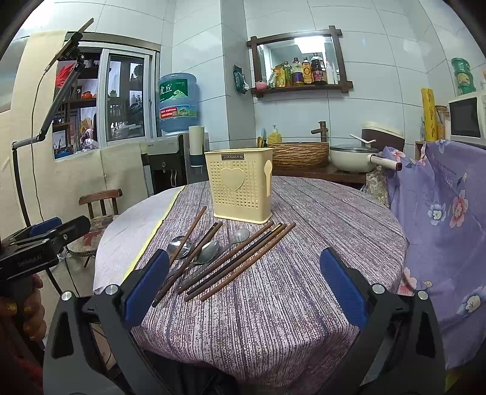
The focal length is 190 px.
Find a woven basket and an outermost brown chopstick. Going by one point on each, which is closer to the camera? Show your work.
Woven basket: pixel (287, 154), depth ≈ 95.5 cm
Outermost brown chopstick: pixel (281, 236), depth ≈ 32.7 cm
Comparison: 32.7 < 95.5
Closer: outermost brown chopstick
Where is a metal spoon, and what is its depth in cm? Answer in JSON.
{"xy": [174, 243], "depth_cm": 29.6}
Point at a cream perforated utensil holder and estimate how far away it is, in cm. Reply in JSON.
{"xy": [240, 179], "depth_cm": 37.8}
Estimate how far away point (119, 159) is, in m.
0.940
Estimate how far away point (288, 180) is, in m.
0.741
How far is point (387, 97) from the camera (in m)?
0.879
